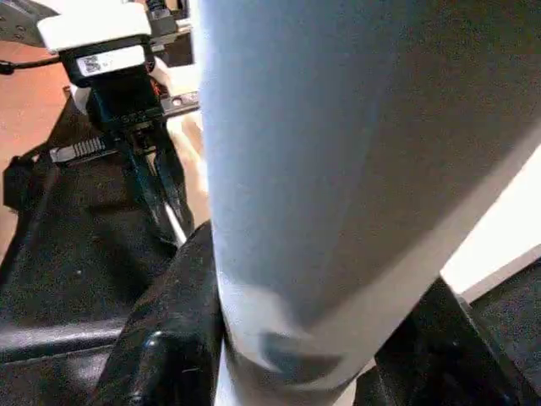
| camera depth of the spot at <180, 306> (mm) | 73 |
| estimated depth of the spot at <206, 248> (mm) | 89 |
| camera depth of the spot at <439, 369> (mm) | 67 |
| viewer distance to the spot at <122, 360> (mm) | 62 |
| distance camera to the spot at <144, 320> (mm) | 69 |
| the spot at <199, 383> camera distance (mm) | 70 |
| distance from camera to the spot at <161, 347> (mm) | 65 |
